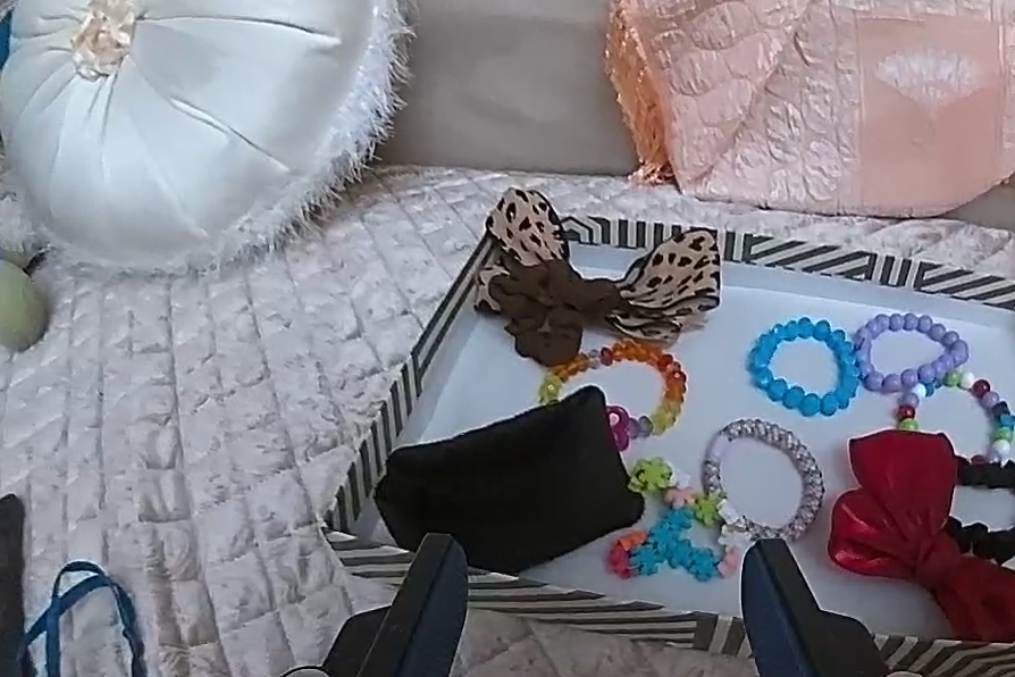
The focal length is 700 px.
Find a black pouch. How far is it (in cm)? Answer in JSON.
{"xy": [525, 490], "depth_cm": 26.3}
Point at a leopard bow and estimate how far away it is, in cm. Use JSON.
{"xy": [530, 280], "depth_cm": 34.4}
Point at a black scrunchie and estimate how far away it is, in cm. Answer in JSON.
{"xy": [979, 541], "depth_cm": 26.0}
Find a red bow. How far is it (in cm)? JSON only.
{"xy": [890, 520], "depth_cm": 26.4}
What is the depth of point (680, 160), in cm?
48.3
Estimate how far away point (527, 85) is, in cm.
51.0
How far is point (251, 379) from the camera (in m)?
0.364
